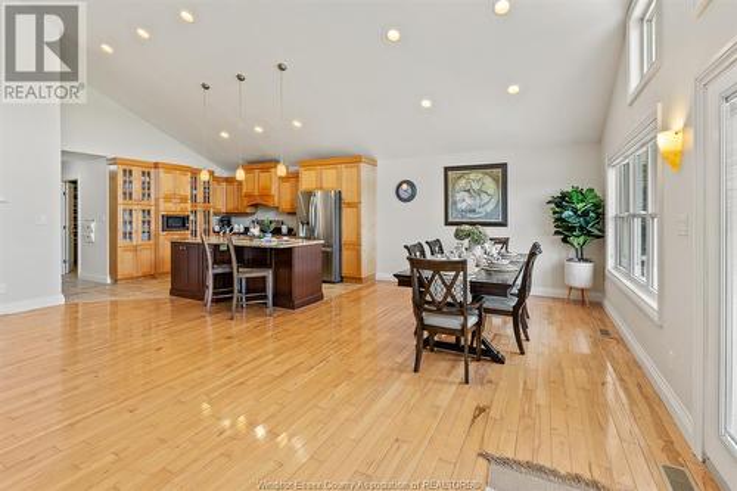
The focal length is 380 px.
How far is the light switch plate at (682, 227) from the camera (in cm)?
233.9
